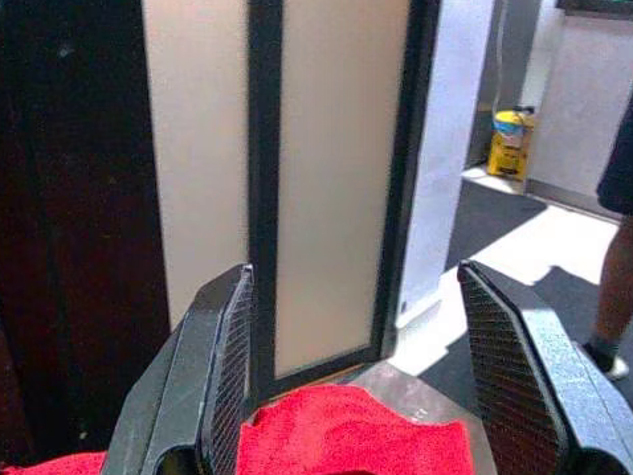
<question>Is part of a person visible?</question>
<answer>Yes, a leg at the right edge.</answer>
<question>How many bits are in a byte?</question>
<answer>Eight bits.</answer>
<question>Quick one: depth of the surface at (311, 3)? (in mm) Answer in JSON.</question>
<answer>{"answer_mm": 809}</answer>
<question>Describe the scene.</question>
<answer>Two dark gripper fingers reach in from the bottom of the view, with bright red fabric near them. Behind them are dark-framed frosted panels and a dark surface on the left. On the right, sunlight falls across the floor near a yellow container, and part of a person's leg is visible at the edge.</answer>
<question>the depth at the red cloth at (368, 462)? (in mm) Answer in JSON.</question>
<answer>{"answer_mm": 273}</answer>
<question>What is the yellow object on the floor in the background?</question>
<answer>It looks like a yellow container with a blue and white label.</answer>
